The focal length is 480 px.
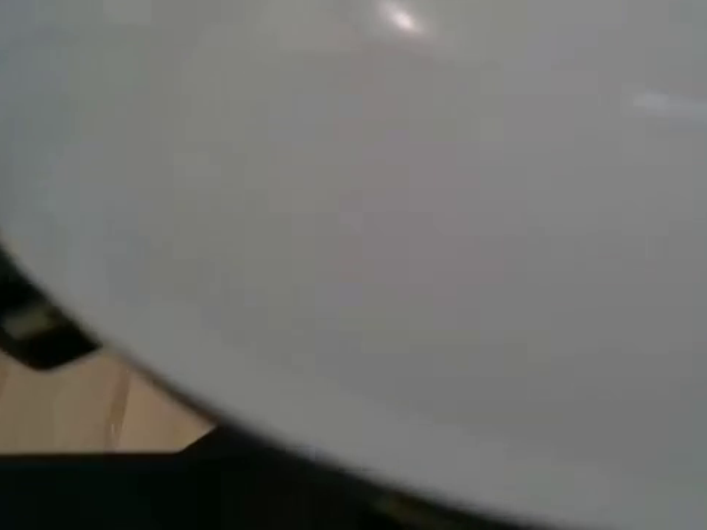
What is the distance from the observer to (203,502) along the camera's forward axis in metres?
0.037

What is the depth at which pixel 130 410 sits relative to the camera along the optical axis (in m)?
0.296

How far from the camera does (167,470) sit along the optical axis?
1.43 inches

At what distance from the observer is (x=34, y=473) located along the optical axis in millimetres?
37

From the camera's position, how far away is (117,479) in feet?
0.120

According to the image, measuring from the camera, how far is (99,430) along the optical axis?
28.9 cm

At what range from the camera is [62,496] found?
3.7cm

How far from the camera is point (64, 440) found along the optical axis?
28.6 centimetres
